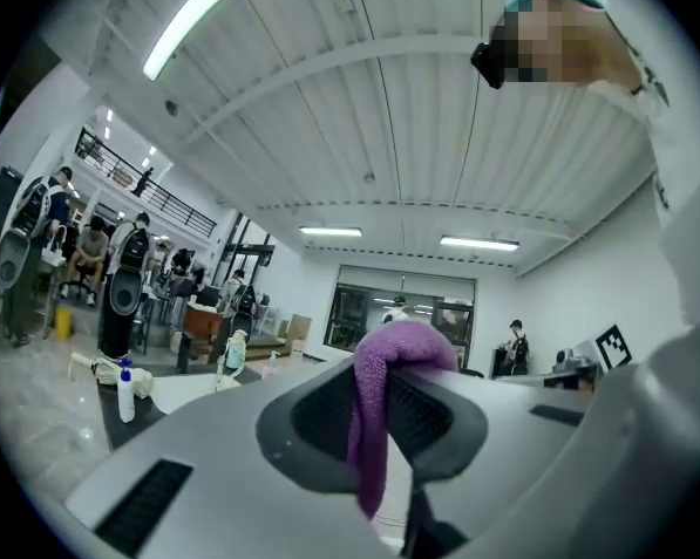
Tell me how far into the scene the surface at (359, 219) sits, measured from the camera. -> 3.001 meters
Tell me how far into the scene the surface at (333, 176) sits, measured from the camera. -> 2.104 meters
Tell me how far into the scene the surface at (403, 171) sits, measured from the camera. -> 1.775 meters
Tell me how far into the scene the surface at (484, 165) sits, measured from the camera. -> 1.338 meters
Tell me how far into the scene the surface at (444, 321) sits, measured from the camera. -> 3.772 meters
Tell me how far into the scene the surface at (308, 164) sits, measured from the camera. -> 1.967 meters
